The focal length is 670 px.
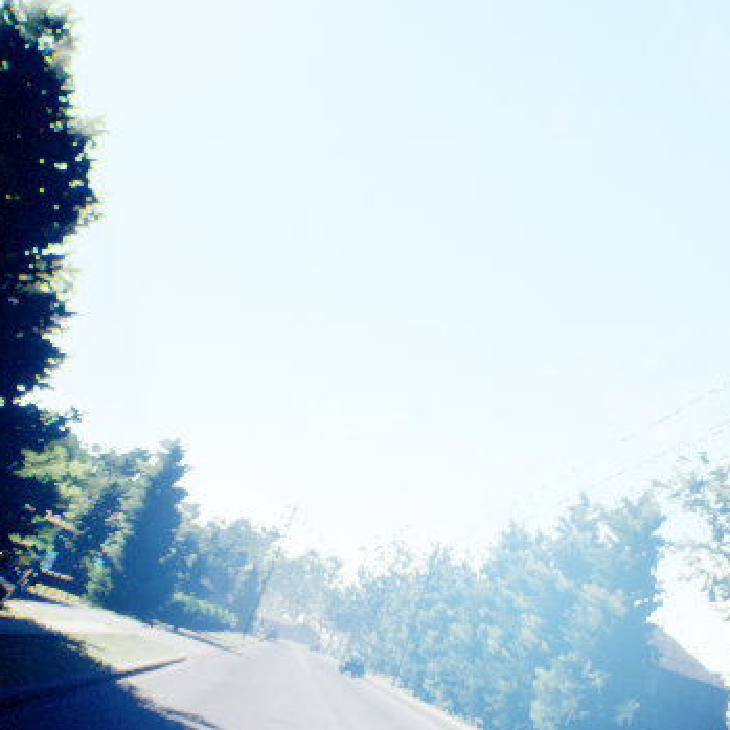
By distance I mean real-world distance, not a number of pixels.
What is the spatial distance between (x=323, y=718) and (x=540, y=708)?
10.8m

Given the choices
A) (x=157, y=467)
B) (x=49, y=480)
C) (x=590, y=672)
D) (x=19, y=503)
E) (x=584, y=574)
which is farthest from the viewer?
(x=157, y=467)

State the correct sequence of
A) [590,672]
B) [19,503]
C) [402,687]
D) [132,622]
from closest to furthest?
[19,503] → [590,672] → [132,622] → [402,687]

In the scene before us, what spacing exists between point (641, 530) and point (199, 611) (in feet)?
115

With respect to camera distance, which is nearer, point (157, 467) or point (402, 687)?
point (157, 467)

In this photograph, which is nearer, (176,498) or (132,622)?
(132,622)

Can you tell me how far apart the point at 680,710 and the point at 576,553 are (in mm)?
34426

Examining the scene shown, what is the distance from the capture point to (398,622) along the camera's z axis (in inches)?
2685

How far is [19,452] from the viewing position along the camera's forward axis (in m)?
16.7

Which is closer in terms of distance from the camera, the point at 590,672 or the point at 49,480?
the point at 49,480

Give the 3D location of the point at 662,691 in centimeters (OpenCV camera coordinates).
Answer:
(2554, 2820, 5100)

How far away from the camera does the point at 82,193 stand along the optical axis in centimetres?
1832

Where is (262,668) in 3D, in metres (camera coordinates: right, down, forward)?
(-4.01, 12.42, 26.62)

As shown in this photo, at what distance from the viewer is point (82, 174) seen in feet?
63.1

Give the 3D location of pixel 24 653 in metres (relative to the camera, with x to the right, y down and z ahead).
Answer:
(-5.15, 4.56, 10.81)

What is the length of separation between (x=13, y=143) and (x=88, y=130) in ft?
5.93

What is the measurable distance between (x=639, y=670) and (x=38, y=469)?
64.7 feet

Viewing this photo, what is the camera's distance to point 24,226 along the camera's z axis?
751 inches

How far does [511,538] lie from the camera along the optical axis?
4011 cm

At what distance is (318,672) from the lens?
39.6 meters

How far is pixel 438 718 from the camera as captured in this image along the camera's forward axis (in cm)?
2801

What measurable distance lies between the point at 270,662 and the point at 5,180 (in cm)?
2557

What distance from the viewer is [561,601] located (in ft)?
92.5
